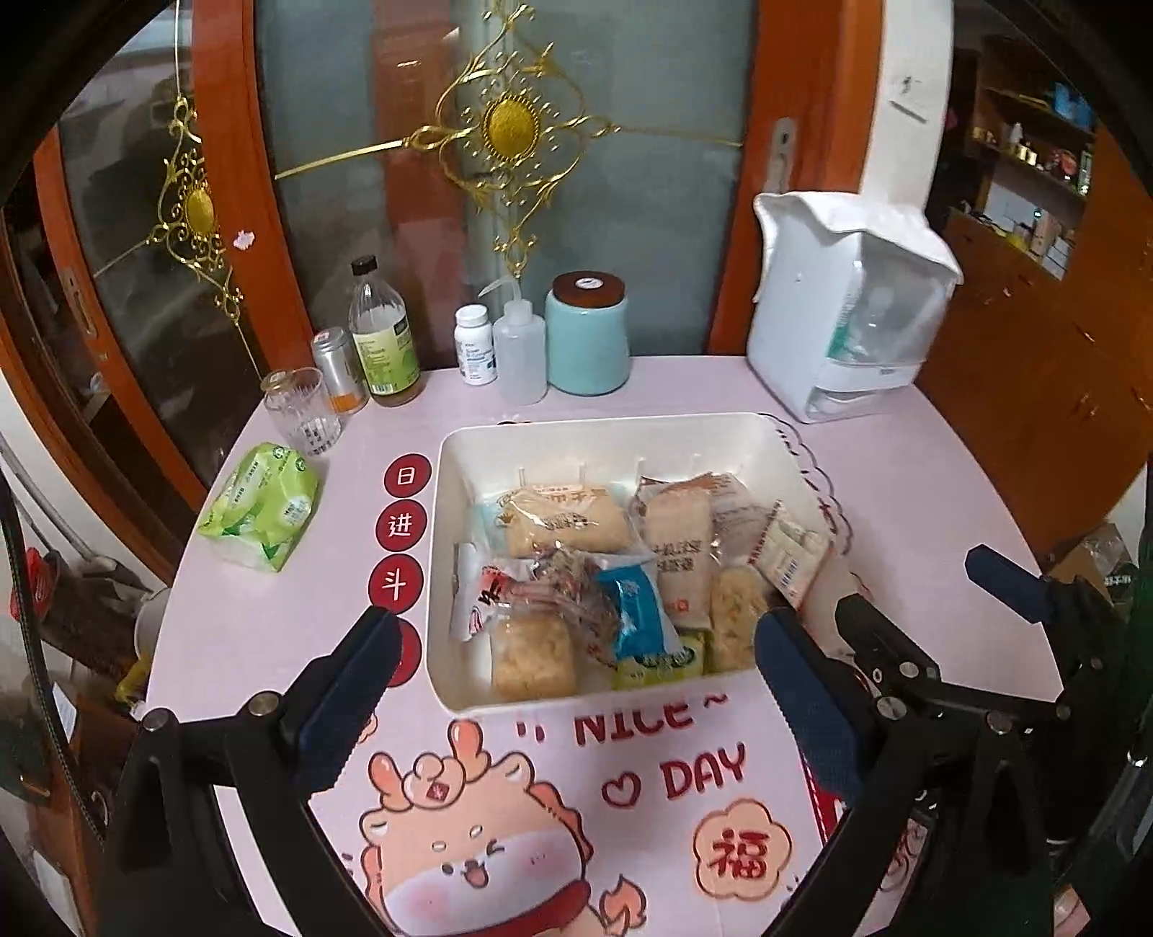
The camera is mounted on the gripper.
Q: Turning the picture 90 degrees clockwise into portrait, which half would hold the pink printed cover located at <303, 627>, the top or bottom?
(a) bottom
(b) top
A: b
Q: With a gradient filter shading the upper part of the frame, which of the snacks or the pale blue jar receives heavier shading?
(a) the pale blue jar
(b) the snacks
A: a
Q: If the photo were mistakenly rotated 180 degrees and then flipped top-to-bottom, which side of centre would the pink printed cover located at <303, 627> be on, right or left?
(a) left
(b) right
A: b
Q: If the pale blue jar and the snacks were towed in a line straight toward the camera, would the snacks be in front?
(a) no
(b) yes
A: b
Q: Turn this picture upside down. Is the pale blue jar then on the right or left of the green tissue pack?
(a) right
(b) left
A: b
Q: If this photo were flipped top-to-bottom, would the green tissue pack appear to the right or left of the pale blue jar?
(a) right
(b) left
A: b
